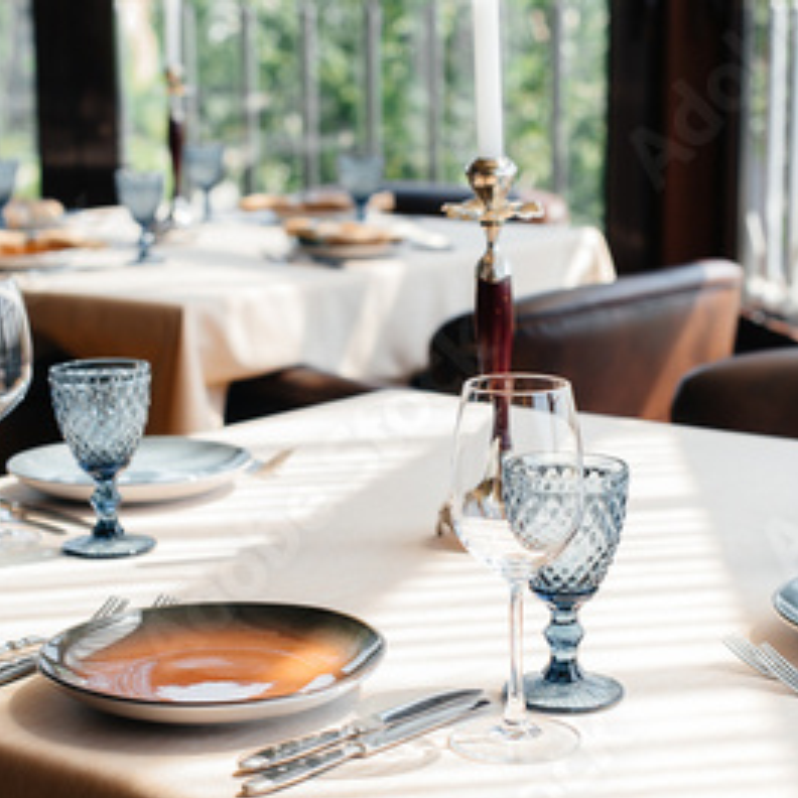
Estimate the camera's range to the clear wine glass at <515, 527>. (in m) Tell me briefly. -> I'd estimate 1.48m.
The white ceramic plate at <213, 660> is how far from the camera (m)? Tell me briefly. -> Somewhere near 1.62m.
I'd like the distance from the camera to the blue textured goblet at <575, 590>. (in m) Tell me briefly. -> It's about 1.56m away.
